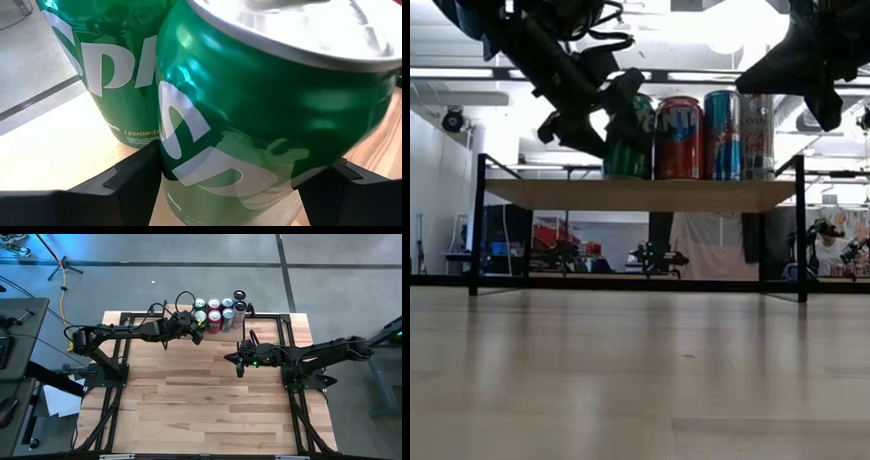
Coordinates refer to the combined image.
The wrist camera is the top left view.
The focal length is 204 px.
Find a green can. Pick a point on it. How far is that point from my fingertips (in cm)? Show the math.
Where the fingertips would meet: at (221, 150), depth: about 11.0 cm
Green can: at (264, 119), depth: about 5.5 cm
Ahead = object depth - fingertip depth = 5.5 - 11.0 = -5.5 cm
Right of the fingertips: about 0.6 cm
Down from the fingertips: about -1.8 cm
Distance = sqrt(ahead^2 + right^2 + down^2) = sqrt((-5.5)^2 + 0.6^2 + (-1.8)^2) = 5.8 cm
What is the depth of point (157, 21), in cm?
7.7
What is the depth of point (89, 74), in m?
0.09
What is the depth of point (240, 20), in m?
0.05
